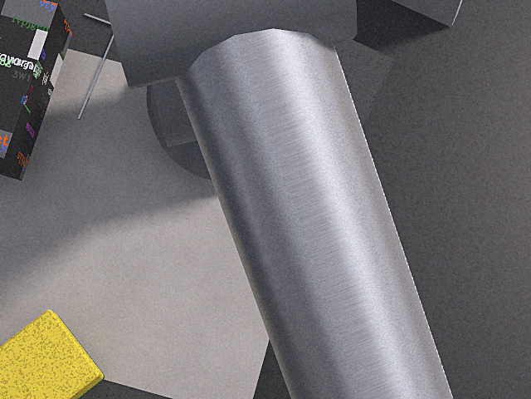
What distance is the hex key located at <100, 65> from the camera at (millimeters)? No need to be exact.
1150 mm
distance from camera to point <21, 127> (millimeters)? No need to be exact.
1082 mm
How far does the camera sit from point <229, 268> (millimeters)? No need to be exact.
1117 mm
